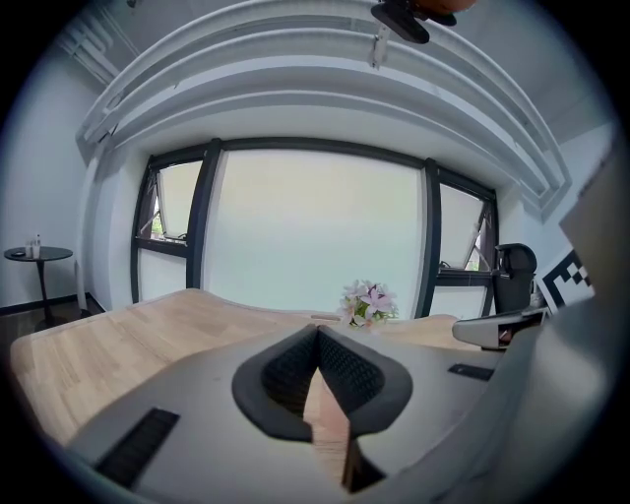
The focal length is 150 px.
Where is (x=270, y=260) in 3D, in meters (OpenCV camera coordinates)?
(-0.285, 0.070, 0.943)

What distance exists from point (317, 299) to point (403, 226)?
768 mm

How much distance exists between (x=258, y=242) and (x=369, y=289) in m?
0.79

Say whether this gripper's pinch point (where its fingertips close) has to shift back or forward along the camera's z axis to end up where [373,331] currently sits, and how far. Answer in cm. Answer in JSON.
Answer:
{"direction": "forward", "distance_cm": 19.2}

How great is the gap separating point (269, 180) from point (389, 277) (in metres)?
1.05

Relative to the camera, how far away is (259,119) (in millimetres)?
714

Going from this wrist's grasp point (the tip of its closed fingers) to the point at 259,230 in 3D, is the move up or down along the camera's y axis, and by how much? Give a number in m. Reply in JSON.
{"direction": "up", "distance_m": 0.179}

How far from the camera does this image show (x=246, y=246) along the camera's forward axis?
94.6cm

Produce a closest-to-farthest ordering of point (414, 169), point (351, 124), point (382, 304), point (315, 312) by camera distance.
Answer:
1. point (382, 304)
2. point (315, 312)
3. point (351, 124)
4. point (414, 169)

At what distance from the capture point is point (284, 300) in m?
0.94

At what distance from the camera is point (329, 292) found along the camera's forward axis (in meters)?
0.94

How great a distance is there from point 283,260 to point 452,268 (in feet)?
4.58

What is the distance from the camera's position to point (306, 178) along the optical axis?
0.94 metres

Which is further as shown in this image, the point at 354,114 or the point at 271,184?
the point at 271,184

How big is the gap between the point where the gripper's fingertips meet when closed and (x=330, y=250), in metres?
0.83

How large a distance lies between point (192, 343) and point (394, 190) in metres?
1.28

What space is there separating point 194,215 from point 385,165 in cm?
141.2

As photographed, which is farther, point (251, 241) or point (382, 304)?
point (251, 241)

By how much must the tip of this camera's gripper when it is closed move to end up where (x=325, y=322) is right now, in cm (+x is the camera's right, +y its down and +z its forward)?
(3.5, 22.1, 41.5)

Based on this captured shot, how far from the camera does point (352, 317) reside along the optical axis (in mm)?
337

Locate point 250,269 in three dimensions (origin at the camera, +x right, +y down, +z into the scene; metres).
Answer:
(-0.425, 0.131, 0.945)

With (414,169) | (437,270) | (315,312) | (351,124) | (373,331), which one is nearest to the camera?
(373,331)

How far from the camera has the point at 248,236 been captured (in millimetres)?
947

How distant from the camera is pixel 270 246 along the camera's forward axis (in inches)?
37.14

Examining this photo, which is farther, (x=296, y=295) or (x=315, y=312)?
(x=296, y=295)

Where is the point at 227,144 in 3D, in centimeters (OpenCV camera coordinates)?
(-66.3, -81.5, 90.7)

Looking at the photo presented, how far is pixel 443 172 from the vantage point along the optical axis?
2.793ft
